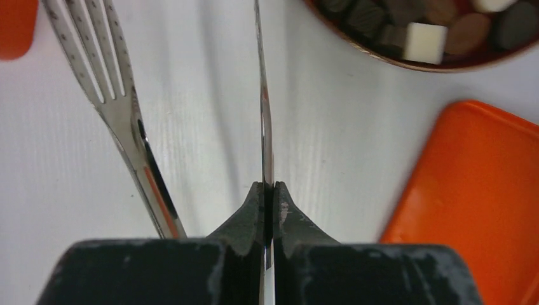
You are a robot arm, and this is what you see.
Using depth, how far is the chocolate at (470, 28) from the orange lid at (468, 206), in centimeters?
15.5
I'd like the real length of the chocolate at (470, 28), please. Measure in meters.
0.038
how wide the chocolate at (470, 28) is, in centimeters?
2.6
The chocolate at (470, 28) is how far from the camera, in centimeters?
20.5
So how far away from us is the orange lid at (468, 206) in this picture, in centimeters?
25.4
